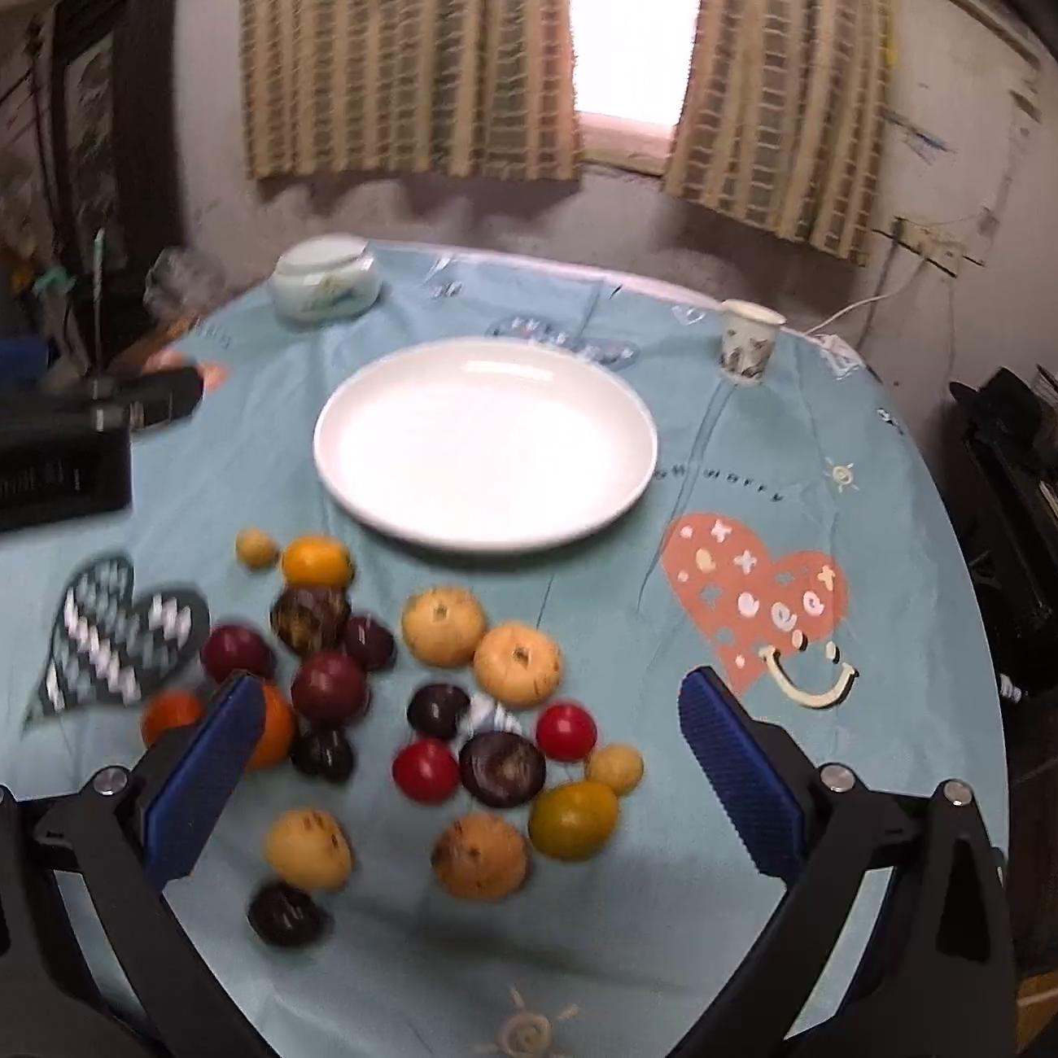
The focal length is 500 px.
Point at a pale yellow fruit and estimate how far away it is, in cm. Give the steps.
Position in the image: (442, 622)
Edges: (401, 627), (485, 627)
Span in pixels = 485 - 401 = 84 px
Real span ~ 4.4 cm
Depth = focal length * real span / span in pixels = 500 * 4.4 / 84 = 26.2 cm
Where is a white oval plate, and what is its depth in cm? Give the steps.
Position in the image: (465, 442)
Edges: (313, 445), (657, 445)
Span in pixels = 657 - 313 = 344 px
Real span ~ 25.1 cm
Depth = focal length * real span / span in pixels = 500 * 25.1 / 344 = 36.5 cm
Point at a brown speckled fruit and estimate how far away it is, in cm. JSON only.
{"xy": [478, 857], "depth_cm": 17.5}
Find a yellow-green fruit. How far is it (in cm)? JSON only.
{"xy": [573, 817], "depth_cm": 18.8}
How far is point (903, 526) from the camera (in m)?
0.330
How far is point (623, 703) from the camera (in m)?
0.256
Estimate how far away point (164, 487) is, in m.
0.353
